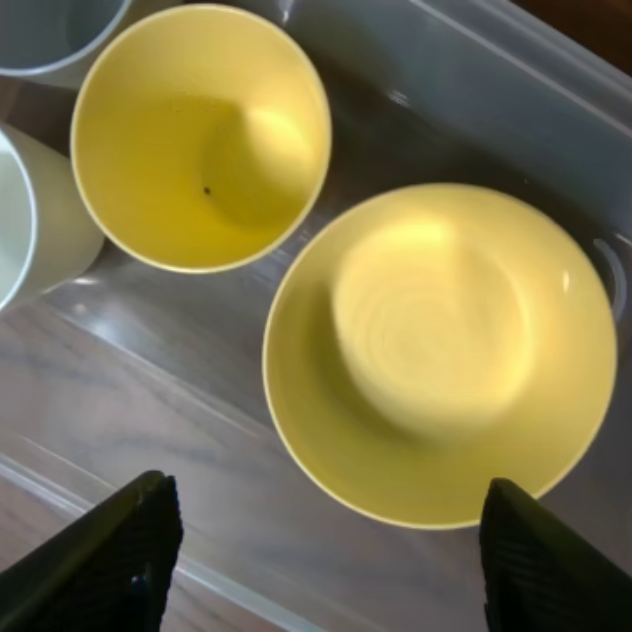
How far in the gripper's pointing direction does the container @ column 100, row 387 lie beyond the fingertips? Roughly is fine.
=> 16 centimeters
Lateral offset direction of the container @ column 100, row 387 relative to the TCP: left or right?
=> Left
